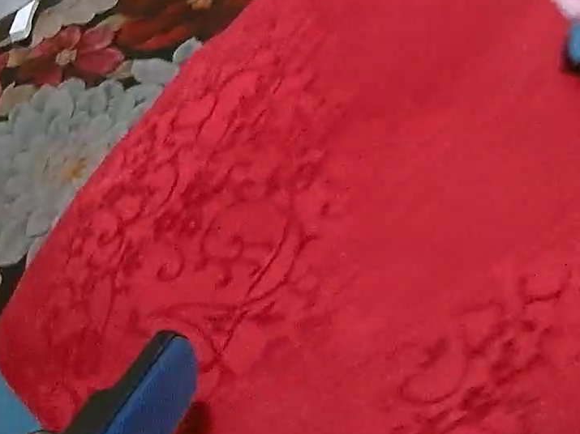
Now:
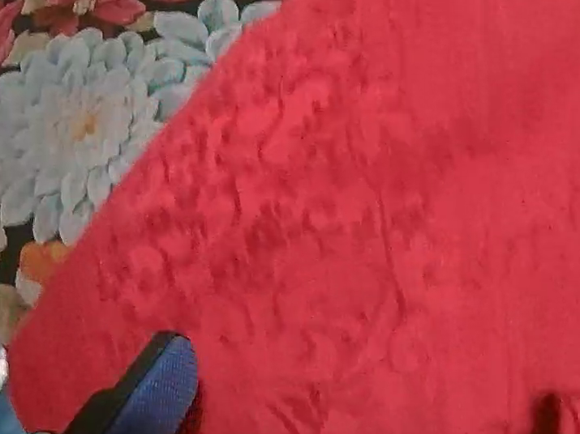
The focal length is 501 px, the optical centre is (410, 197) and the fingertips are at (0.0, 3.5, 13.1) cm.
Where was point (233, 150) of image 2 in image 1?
[177, 135]
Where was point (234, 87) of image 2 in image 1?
[180, 92]
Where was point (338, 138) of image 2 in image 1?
[259, 118]
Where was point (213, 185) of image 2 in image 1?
[159, 162]
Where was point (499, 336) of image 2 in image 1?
[413, 283]
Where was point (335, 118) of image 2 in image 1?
[258, 104]
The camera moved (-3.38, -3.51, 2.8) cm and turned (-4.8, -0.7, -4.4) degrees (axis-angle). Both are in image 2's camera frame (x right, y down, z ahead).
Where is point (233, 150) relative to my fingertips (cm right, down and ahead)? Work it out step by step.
Match in image 1: (177, 135)
Lens distortion: too large to triangulate
Depth ≈ 17.5 cm
Right of the camera ≈ -6.5 cm
Down from the camera ≈ -1.7 cm
From the fingertips = (right, down, depth) − fingertips = (-6.5, -1.7, 17.5) − (0.0, 3.5, 13.1) = (-6.5, -5.2, 4.4) cm
Between the fingers? no
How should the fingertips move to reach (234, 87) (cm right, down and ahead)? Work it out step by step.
Match in image 1: (180, 92)
Lens distortion: too large to triangulate
Depth ≈ 19.9 cm
Right of the camera ≈ -7.4 cm
Down from the camera ≈ -4.6 cm
From the fingertips = (right, down, depth) − fingertips = (-7.4, -4.6, 19.9) − (0.0, 3.5, 13.1) = (-7.4, -8.1, 6.8) cm
Between the fingers? no
